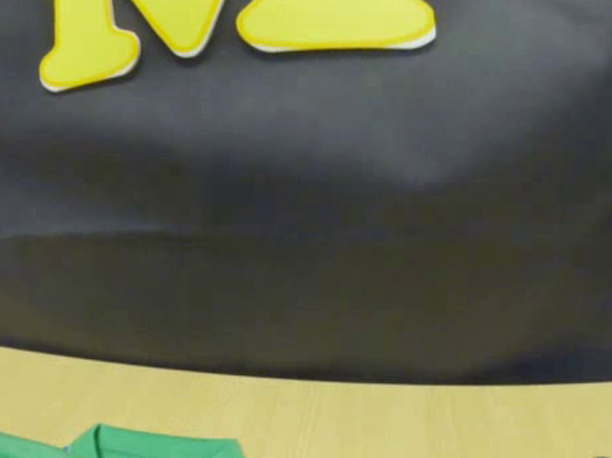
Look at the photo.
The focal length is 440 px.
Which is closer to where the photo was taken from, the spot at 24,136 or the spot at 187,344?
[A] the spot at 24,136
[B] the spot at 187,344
[A]
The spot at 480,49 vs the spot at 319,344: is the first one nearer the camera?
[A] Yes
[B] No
[A]
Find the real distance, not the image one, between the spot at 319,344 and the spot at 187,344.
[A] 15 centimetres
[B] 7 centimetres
[A]
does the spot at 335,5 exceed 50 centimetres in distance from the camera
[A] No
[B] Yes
[A]
